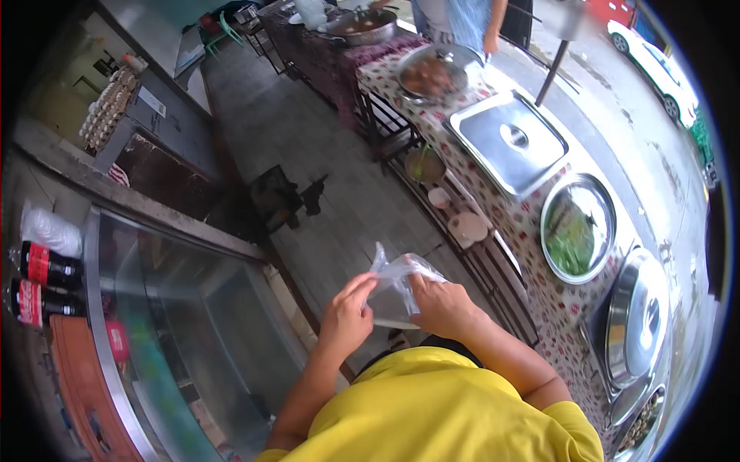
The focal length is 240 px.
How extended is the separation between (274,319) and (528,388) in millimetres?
1114

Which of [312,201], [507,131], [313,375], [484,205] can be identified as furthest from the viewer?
[312,201]

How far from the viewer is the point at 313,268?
135.6cm

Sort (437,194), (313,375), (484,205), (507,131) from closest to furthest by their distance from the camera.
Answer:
(313,375), (507,131), (484,205), (437,194)

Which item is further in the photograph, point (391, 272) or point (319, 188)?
point (319, 188)

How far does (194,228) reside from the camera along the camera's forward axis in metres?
0.777

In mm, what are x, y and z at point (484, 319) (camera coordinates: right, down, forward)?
(161, 103, 268)

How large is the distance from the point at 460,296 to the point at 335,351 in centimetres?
18.6

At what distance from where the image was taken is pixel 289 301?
1.281 m

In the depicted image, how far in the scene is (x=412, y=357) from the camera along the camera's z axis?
16.17 inches

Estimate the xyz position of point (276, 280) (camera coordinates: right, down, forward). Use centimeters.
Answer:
(-50.2, 23.5, 133.1)

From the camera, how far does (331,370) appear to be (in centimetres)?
29.7

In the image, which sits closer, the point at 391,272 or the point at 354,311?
the point at 354,311

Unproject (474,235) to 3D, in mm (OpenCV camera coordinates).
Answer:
(559, -23, 1081)

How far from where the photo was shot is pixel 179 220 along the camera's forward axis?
0.704m

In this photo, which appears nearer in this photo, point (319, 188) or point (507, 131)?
point (507, 131)

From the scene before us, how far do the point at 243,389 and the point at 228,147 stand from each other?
187.5 centimetres

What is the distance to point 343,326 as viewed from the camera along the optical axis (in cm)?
30.5

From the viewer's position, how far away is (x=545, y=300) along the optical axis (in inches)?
20.16

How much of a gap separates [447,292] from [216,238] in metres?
0.958

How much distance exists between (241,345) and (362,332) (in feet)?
3.515

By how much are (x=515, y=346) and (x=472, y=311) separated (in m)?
0.096

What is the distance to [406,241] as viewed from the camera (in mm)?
1359
